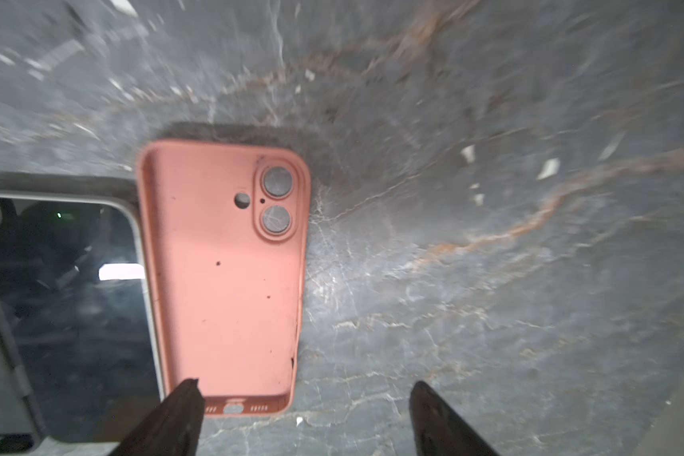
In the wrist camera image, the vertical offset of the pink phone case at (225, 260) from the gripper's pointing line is 1.6 centimetres up.
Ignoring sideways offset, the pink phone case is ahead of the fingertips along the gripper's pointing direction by 5.8 centimetres.
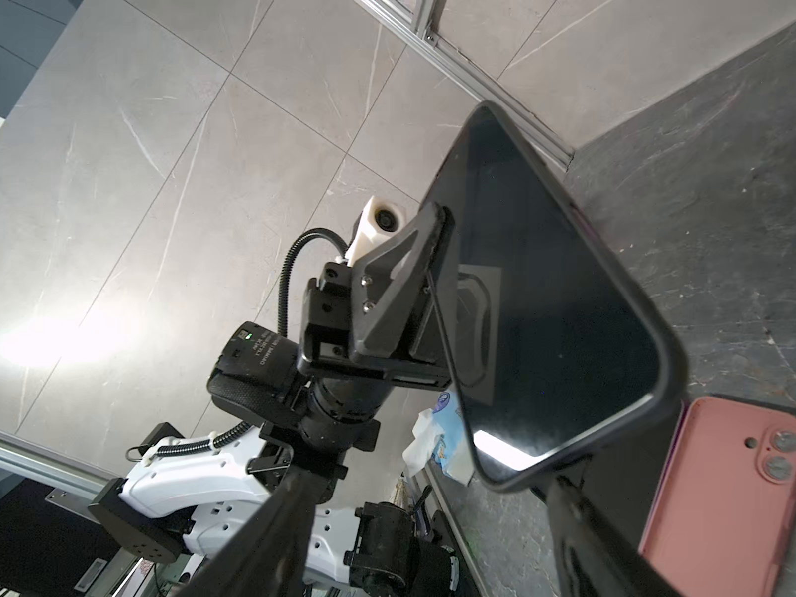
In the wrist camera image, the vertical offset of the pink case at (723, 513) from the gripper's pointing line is 14.4 centimetres down.
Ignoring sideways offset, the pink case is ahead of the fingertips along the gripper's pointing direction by 8.7 centimetres.
